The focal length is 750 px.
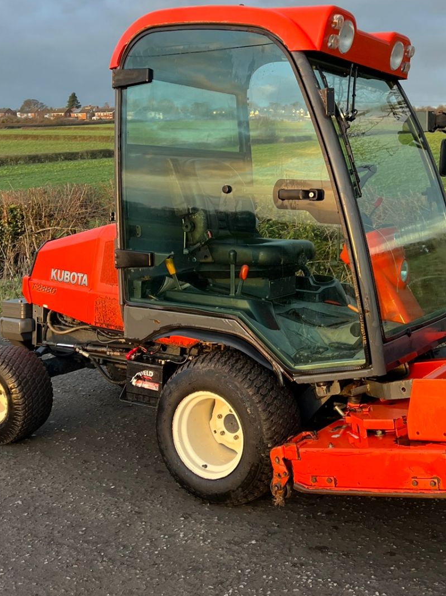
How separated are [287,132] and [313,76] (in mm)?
369

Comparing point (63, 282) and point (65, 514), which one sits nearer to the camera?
point (65, 514)

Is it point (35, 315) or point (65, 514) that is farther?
point (35, 315)

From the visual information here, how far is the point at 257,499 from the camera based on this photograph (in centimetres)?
381

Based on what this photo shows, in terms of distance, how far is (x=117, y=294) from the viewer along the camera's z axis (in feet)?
14.7

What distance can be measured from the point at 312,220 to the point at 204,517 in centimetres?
155

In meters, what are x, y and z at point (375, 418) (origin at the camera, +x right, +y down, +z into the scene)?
(0.69, 0.54, 3.42)

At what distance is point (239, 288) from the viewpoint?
398 centimetres

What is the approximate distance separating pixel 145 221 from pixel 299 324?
3.28 feet

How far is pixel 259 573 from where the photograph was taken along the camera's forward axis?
11.0 feet

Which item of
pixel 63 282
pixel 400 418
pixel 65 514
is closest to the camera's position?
pixel 400 418

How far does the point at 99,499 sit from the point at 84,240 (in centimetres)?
153

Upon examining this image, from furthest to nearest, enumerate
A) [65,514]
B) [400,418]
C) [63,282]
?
[63,282]
[65,514]
[400,418]

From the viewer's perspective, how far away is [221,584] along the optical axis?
329 cm

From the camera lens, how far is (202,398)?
12.7 ft

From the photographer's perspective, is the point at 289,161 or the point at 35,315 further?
the point at 35,315

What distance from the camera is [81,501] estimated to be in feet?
13.5

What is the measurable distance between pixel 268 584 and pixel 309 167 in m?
1.81

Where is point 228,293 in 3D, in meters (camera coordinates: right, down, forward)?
(0.03, -0.03, 4.00)

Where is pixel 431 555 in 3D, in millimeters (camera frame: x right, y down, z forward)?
(925, 1130, 3404)

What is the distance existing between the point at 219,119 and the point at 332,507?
6.88ft

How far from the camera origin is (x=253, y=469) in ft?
11.9

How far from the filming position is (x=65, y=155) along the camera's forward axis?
1684 inches
